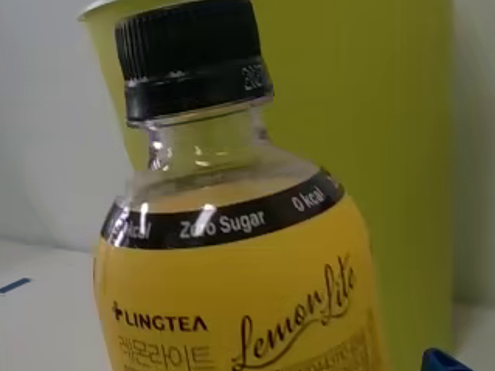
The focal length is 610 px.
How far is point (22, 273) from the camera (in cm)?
68.1
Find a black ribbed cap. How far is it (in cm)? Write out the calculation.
Position in the image: (199, 52)
Edge pixels: (122, 69), (259, 43)
Span in the image = sqrt((259 - 122)**2 + (69 - 43)**2) = 139 px
Actual span ~ 2.8 cm
Distance from the camera = focal length * actual span / span in the image = 610 * 2.8 / 139 = 12.3 cm
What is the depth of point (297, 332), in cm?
11.2
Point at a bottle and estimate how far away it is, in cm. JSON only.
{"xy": [238, 314], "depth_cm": 11.1}
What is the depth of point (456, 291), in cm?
42.4
